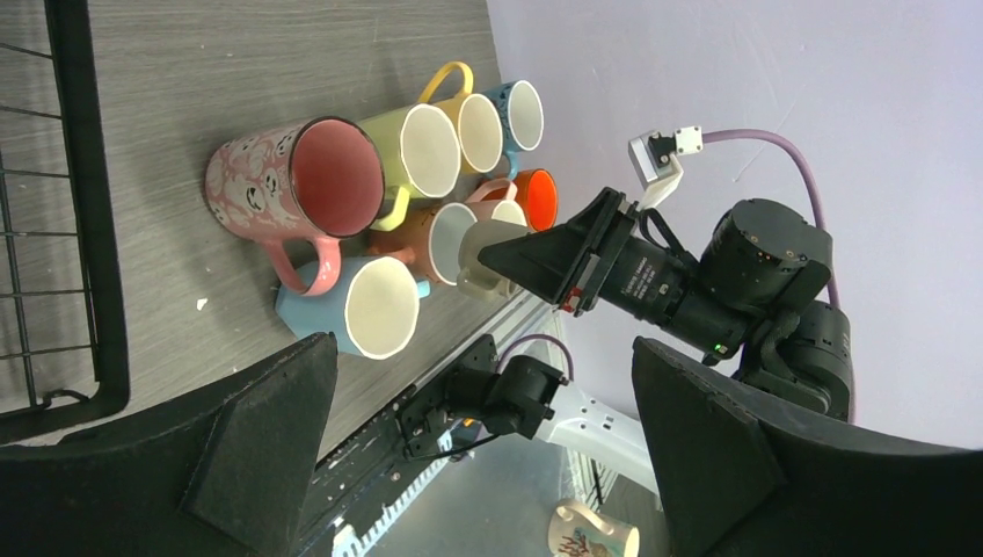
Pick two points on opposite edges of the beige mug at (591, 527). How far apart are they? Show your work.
True size: about 15.0 cm
Opposite edges: (550, 527), (635, 527)
Size in the image = 635 - 550 = 85 px
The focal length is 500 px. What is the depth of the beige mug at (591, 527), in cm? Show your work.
Distance = focal length * true size / size in the image = 500 * 15.0 / 85 = 88.2 cm
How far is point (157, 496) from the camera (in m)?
0.069
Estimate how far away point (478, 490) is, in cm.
71.8
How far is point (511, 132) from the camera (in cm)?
58.0
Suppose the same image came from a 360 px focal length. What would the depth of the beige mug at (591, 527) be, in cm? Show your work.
Distance = focal length * true size / size in the image = 360 * 15.0 / 85 = 63.5 cm
